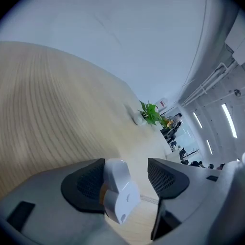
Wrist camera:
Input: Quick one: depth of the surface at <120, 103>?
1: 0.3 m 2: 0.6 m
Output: 1
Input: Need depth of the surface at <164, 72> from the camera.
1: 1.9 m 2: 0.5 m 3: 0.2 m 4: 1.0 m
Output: 4
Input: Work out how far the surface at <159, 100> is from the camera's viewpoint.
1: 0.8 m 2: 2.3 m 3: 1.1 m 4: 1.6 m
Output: 2
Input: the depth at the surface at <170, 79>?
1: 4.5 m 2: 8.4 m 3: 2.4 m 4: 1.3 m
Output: 4
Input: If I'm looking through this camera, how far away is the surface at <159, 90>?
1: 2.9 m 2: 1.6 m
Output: 2
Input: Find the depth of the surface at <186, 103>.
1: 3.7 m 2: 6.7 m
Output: 1
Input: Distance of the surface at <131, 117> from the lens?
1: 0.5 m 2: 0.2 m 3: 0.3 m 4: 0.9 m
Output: 3
